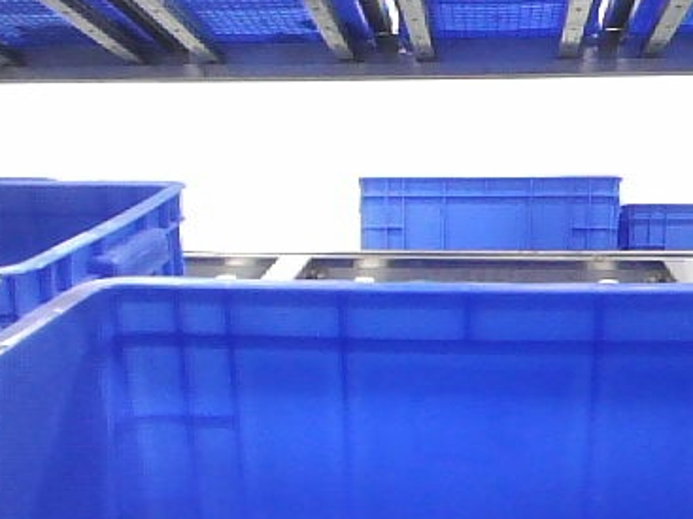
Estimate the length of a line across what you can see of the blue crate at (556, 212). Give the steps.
True span: about 41.7 cm
Opposite edges: (361, 214), (616, 214)
Span in the image = 616 - 361 = 255 px
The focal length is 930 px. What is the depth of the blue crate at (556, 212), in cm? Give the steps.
Depth = focal length * true span / span in the image = 930 * 41.7 / 255 = 152.1 cm
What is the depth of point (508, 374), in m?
0.510
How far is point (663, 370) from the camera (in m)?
0.500
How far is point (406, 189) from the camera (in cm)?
153.7
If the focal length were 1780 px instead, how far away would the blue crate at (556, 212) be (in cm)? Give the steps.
Depth = focal length * true span / span in the image = 1780 * 41.7 / 255 = 291.1 cm
